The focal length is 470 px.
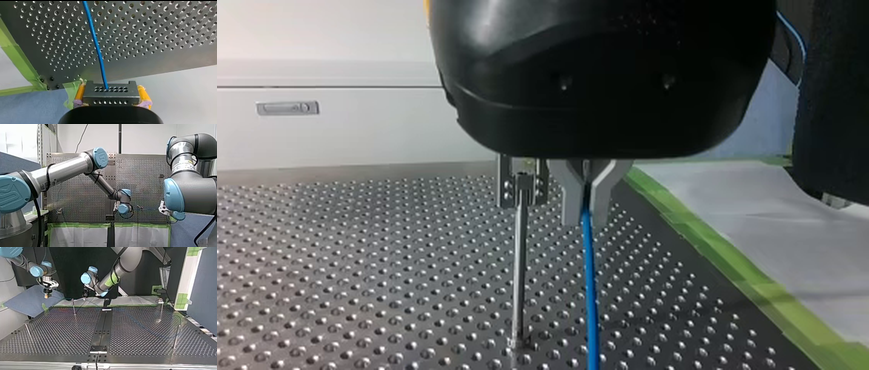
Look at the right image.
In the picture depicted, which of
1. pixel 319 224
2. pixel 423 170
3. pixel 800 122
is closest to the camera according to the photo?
pixel 319 224

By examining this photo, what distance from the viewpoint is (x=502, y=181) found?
26.9 cm

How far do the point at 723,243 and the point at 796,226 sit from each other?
0.143 metres

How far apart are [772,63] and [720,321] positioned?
2.908 feet

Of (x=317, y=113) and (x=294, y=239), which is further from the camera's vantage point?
(x=317, y=113)

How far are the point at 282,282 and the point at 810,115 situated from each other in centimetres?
74.6

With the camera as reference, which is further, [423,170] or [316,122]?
[316,122]

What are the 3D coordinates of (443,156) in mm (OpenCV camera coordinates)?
(-250, -103, 1119)

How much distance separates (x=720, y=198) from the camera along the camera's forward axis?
61.1 centimetres

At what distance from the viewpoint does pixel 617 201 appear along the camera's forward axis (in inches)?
22.33

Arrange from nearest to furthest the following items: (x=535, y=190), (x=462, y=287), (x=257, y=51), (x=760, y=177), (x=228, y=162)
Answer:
(x=535, y=190) < (x=462, y=287) < (x=760, y=177) < (x=228, y=162) < (x=257, y=51)

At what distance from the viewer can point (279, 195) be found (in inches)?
20.79

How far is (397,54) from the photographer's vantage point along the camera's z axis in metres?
1.271

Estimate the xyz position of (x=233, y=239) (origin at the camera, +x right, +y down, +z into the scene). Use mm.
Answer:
(-291, 37, 432)

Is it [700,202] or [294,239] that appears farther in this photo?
[700,202]

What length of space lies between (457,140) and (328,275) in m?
0.757

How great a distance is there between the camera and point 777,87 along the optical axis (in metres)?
1.003

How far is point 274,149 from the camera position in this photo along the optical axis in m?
1.012

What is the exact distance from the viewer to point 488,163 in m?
0.672

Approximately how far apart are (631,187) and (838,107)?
1.118 feet

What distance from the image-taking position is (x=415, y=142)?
108.8 cm

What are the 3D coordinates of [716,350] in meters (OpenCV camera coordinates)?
(0.116, 0.104, 0.325)

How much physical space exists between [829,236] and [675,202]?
17.7cm
